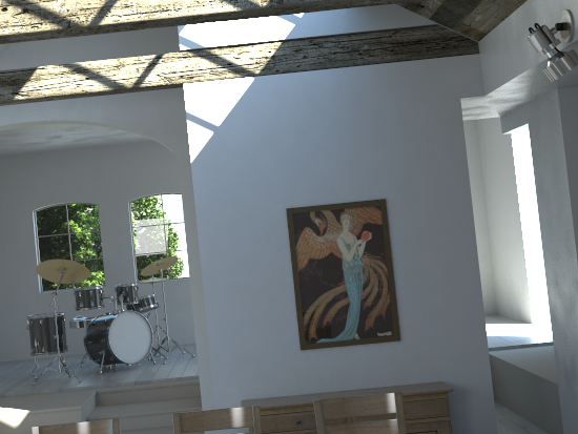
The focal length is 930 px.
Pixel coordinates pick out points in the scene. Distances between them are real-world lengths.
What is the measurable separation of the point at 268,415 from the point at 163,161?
7.29m

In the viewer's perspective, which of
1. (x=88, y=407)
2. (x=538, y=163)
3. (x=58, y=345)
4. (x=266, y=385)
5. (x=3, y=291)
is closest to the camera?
(x=266, y=385)

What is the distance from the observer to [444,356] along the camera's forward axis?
6944mm

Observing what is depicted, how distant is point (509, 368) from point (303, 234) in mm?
3278

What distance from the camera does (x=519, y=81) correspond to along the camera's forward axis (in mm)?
6446

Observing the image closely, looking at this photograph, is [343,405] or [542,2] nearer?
[343,405]

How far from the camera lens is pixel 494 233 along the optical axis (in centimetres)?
1317

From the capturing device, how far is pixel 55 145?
1258 centimetres

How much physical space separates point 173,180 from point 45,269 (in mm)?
3070

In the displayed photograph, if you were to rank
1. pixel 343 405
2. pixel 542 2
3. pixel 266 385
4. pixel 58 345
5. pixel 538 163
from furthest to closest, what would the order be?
pixel 58 345, pixel 538 163, pixel 266 385, pixel 542 2, pixel 343 405

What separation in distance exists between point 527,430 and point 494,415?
60.7 inches

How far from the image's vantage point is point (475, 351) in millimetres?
6957

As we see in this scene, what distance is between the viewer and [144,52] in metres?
8.16

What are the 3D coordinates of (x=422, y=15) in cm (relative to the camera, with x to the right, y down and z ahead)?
(99, -150, 698)

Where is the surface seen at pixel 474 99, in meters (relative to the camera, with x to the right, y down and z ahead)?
(1.39, -0.89, 7.14)

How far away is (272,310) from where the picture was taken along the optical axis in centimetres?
689

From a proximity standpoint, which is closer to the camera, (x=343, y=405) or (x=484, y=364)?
(x=343, y=405)

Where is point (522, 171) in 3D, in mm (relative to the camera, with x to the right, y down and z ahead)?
(2910, -567, 11894)

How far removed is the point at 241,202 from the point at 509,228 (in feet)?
21.0

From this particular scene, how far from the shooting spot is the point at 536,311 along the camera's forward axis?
38.9ft

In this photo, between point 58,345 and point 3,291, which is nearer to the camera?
point 58,345

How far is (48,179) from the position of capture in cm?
1320

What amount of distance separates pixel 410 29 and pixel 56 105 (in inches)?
125
